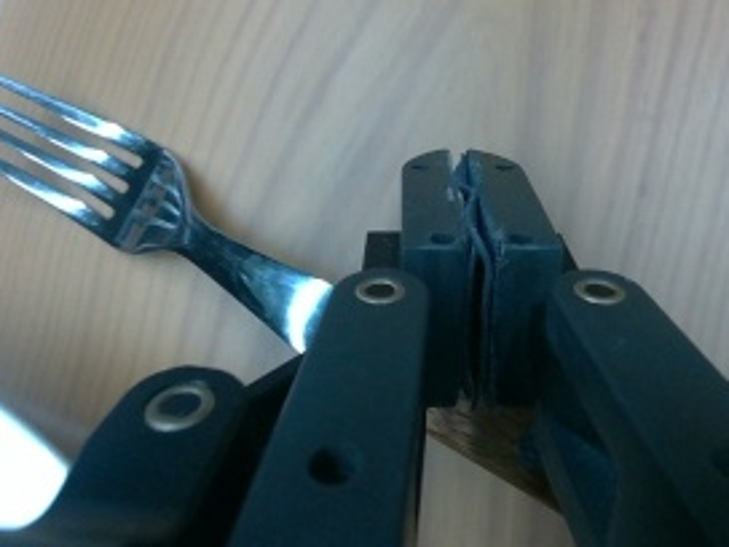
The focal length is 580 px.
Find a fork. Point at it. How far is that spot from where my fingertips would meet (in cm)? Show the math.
Where the fingertips would meet: pixel (444, 200), depth ≈ 10.8 cm
Fork: pixel (151, 221), depth ≈ 12.7 cm
Ahead = object depth − fingertip depth = 12.7 − 10.8 = 1.9 cm
Right of the fingertips ≈ -6.3 cm
Down from the fingertips ≈ 0.4 cm
Total distance = √(ahead² + right² + down²) = √(1.9² + (-6.3)² + 0.4²) = 6.6 cm
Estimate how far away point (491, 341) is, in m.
0.084
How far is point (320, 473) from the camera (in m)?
0.052
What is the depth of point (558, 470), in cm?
7.7
